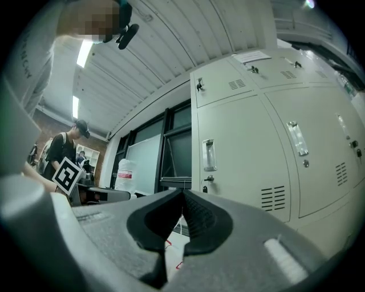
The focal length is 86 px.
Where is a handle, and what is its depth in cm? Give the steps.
Pixel: (209, 155)
Endpoints: (207, 139), (210, 171)
Apparent span = sqrt((210 - 207)^2 + (171 - 139)^2) = 32 px
Physical span ≈ 11.1 cm
Depth = focal length * physical span / apparent span = 86 * 11.1 / 32 = 29.8 cm
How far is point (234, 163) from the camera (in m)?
0.228
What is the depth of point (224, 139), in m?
0.269
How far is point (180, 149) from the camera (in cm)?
148.4
